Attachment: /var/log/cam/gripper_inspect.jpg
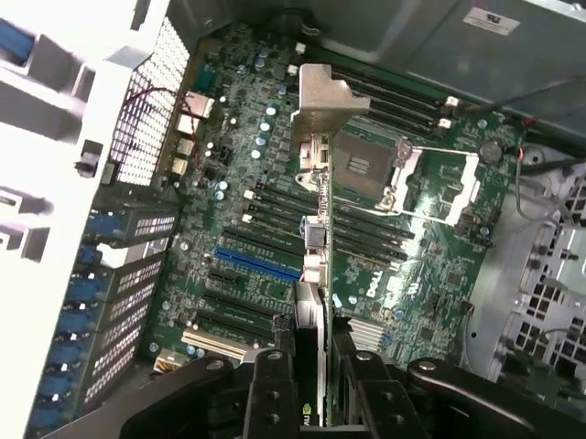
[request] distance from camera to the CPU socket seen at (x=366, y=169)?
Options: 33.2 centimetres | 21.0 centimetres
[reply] 33.2 centimetres
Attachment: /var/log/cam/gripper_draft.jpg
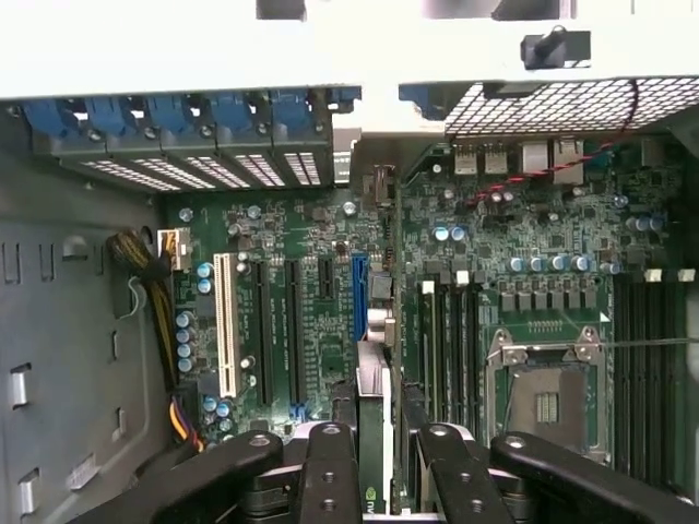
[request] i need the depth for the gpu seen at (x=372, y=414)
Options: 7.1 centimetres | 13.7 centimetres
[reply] 13.7 centimetres
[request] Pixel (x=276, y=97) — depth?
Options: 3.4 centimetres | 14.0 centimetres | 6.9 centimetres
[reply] 14.0 centimetres
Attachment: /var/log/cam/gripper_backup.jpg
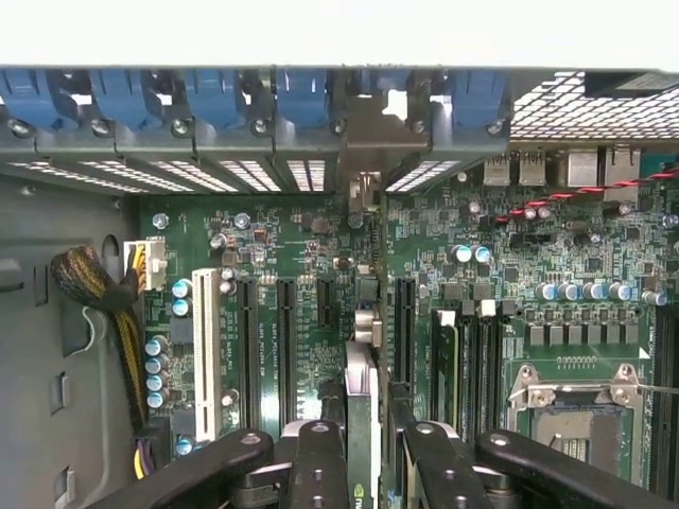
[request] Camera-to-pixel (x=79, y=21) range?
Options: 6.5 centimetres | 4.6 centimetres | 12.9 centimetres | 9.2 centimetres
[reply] 6.5 centimetres
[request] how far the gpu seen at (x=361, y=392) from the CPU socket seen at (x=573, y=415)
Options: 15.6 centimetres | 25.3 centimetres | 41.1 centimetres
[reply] 15.6 centimetres
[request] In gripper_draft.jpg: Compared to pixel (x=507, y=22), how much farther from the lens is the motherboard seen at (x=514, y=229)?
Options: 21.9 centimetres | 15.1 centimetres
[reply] 15.1 centimetres
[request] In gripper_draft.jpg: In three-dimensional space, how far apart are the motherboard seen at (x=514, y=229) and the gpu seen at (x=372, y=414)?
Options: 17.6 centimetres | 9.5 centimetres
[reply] 17.6 centimetres
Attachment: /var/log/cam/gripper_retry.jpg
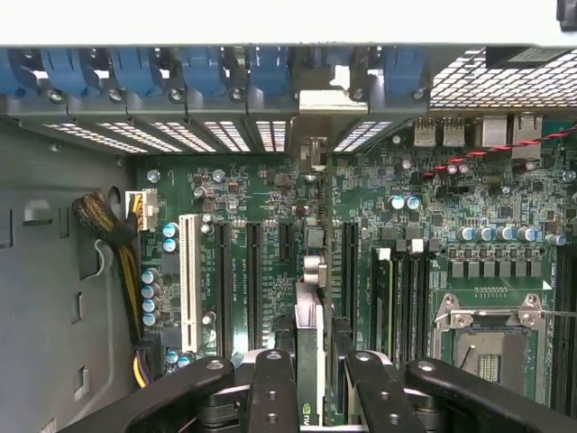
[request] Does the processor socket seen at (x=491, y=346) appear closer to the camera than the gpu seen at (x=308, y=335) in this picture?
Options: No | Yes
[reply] No
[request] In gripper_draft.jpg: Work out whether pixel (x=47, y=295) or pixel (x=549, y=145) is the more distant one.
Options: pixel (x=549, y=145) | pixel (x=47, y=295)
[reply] pixel (x=549, y=145)
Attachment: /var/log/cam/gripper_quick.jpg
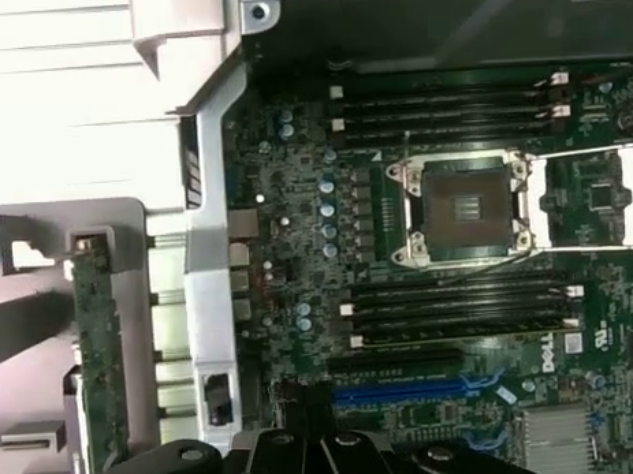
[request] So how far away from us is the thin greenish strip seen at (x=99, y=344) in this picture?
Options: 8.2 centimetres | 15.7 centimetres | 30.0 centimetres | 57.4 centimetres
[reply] 30.0 centimetres
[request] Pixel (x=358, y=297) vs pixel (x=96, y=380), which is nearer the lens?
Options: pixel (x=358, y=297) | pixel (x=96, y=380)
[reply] pixel (x=96, y=380)
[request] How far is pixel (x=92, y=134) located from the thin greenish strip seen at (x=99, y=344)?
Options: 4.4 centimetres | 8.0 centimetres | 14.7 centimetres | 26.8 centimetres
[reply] 14.7 centimetres
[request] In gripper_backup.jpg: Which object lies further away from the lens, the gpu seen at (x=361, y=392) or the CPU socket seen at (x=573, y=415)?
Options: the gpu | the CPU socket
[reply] the CPU socket
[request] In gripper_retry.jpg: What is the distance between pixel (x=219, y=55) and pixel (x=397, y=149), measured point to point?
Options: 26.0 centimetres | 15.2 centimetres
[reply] 15.2 centimetres
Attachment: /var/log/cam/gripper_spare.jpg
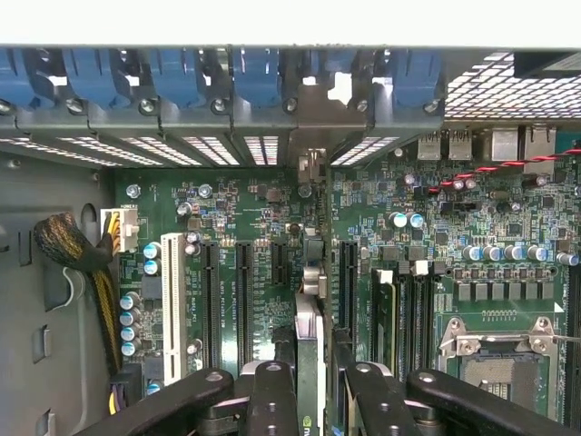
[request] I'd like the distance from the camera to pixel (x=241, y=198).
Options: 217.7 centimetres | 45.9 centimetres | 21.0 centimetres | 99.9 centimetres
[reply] 21.0 centimetres
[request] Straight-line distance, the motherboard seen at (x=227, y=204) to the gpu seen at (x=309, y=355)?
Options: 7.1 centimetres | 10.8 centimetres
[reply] 10.8 centimetres
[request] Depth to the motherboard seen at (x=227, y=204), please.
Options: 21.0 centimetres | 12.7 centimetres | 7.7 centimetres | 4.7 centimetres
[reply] 21.0 centimetres
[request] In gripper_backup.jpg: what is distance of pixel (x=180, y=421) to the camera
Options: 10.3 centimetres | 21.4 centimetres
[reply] 21.4 centimetres
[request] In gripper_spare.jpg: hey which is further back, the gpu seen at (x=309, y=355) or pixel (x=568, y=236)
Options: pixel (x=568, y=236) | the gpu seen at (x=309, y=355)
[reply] pixel (x=568, y=236)
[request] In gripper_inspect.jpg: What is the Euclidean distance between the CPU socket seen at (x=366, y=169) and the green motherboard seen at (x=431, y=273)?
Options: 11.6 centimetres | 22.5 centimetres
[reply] 11.6 centimetres
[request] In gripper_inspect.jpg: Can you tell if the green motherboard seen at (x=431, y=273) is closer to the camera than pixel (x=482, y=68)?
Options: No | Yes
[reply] No
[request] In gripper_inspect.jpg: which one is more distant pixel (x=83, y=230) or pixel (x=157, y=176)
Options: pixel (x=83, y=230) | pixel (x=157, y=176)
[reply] pixel (x=157, y=176)
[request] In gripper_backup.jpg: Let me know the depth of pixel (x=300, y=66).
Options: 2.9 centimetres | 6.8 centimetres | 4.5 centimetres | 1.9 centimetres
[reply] 6.8 centimetres
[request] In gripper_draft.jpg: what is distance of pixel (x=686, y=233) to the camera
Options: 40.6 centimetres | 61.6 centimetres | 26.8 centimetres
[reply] 26.8 centimetres
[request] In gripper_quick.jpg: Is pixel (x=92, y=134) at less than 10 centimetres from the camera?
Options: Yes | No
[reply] No
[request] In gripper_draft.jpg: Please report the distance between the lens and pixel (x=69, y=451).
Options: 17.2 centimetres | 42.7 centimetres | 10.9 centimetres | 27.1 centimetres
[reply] 17.2 centimetres
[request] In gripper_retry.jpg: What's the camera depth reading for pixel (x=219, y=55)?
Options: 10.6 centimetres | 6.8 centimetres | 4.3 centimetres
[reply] 10.6 centimetres
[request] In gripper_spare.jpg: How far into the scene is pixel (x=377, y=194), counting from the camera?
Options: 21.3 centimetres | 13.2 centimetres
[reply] 21.3 centimetres
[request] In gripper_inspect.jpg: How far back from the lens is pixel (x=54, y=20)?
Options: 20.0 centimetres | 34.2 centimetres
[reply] 34.2 centimetres
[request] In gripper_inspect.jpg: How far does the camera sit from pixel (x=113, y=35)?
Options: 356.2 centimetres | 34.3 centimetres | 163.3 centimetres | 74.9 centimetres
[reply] 34.3 centimetres
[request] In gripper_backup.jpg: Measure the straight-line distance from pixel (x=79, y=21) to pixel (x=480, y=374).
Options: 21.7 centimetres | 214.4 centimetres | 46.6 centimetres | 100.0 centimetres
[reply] 21.7 centimetres
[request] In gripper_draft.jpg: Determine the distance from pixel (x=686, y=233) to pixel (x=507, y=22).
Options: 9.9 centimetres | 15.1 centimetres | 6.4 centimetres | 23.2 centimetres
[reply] 23.2 centimetres
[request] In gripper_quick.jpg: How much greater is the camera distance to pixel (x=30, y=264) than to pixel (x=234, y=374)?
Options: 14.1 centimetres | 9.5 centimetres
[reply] 14.1 centimetres
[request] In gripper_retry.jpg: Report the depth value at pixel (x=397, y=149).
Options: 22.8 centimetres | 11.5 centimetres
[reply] 22.8 centimetres
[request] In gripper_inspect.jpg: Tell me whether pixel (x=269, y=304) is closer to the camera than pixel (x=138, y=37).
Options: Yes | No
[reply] No
